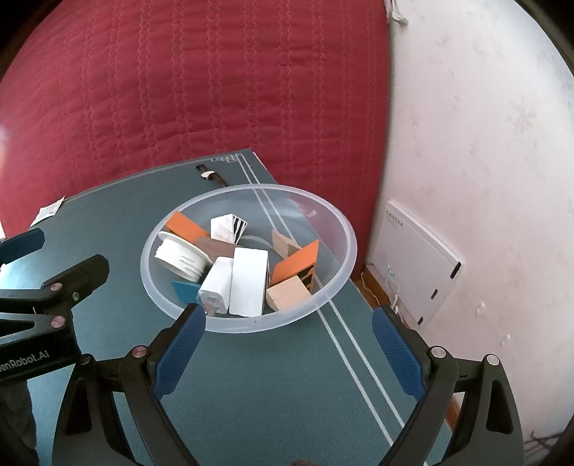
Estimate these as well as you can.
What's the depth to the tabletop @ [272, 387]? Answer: 13.7 centimetres.
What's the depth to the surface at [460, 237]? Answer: 52.1 centimetres.
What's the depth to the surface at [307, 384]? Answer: 14.0 centimetres.
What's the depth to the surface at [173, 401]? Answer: 11.9 centimetres.
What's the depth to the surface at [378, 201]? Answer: 88.0 centimetres.
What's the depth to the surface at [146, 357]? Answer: 6.0 centimetres.
